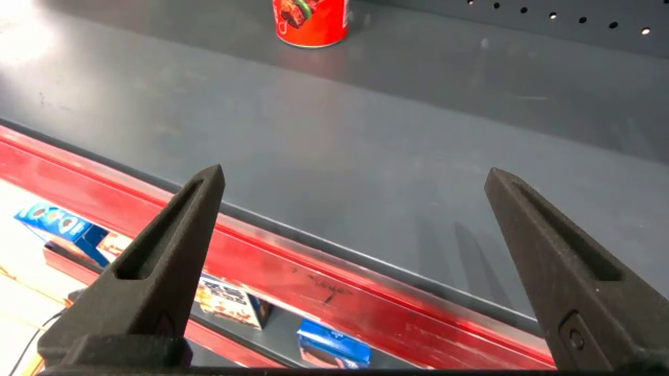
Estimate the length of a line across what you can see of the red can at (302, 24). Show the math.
Actual size: about 7.1 cm
Edge pixels: (275, 24), (346, 24)
Size in pixels = 346 - 275 = 71 px
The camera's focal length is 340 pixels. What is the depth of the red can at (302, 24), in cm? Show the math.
Distance from the camera = focal length * actual size / size in pixels = 340 * 7.1 / 71 = 34.0 cm
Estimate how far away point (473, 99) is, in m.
0.297
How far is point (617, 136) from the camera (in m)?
0.273
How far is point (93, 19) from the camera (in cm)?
37.0
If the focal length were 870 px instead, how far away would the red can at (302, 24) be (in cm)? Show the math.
Distance from the camera = focal length * actual size / size in pixels = 870 * 7.1 / 71 = 87.0 cm
